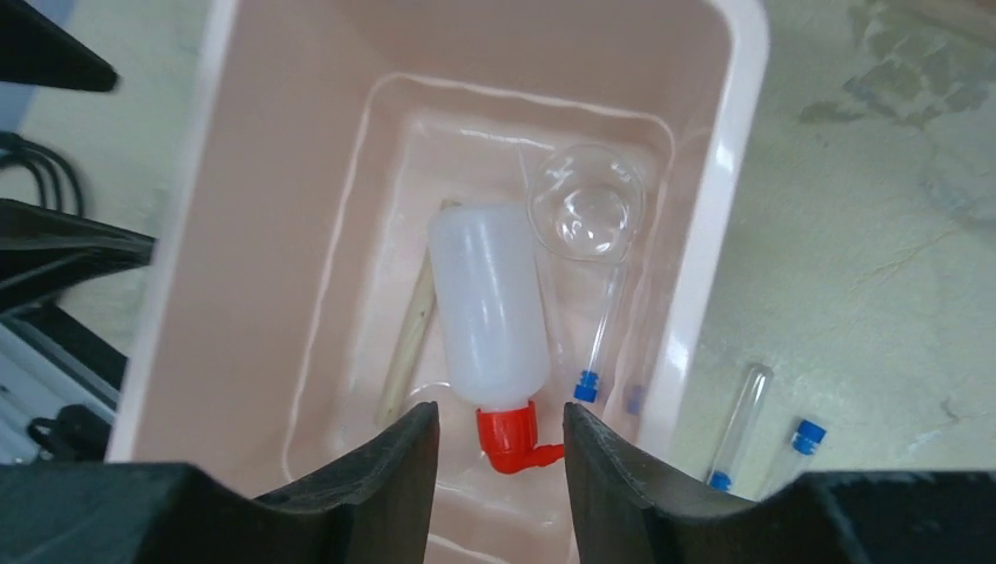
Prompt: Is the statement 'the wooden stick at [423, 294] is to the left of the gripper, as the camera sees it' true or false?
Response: true

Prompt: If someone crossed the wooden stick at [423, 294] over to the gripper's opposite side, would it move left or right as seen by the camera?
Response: right

